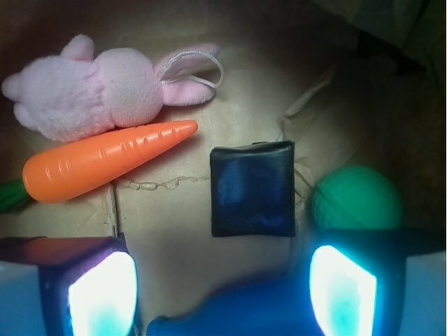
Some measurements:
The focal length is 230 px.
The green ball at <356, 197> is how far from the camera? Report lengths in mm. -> 99 mm
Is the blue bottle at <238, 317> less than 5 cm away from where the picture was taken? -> no
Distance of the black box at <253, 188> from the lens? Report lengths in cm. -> 11.1 cm
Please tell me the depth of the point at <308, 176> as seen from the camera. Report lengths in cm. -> 13.1 cm
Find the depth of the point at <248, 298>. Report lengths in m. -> 0.115 m
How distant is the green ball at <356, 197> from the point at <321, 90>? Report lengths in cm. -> 6.6 cm
